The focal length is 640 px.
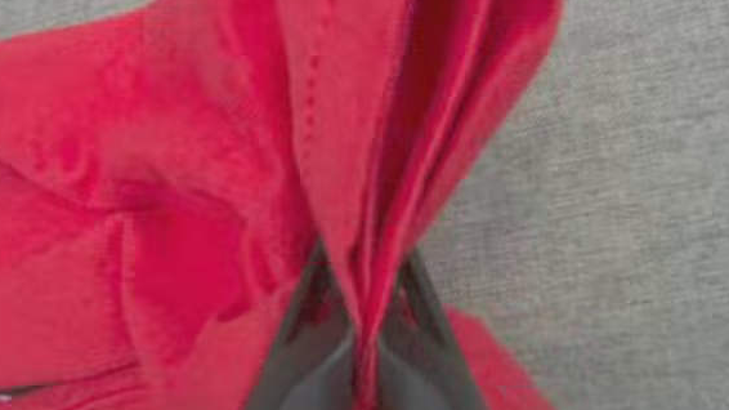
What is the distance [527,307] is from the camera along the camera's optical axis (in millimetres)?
130

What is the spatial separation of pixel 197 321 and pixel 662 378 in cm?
9.6

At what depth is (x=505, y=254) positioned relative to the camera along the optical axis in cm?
13.1

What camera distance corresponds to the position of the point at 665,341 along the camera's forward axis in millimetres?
124

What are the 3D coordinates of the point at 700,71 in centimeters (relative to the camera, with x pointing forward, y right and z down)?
(12.6, 6.6, -2.6)

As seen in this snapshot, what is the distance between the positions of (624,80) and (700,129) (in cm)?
1.7

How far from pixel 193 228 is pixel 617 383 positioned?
0.310 feet

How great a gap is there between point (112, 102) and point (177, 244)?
38 millimetres

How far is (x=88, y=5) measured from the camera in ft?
0.521

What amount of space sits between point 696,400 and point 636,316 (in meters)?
0.019

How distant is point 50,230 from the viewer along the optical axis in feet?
0.504

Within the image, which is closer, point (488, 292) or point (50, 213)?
point (488, 292)

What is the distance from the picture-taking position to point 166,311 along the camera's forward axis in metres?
0.140

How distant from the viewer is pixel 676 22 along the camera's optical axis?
0.418 ft

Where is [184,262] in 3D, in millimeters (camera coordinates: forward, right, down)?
(142, -41, 13)

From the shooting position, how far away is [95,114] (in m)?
0.149

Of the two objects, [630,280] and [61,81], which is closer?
[630,280]

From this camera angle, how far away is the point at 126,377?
0.145 m

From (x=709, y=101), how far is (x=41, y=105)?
0.150 metres

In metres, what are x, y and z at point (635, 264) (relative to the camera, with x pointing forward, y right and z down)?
(0.126, 0.053, 0.012)

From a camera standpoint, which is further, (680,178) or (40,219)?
(40,219)
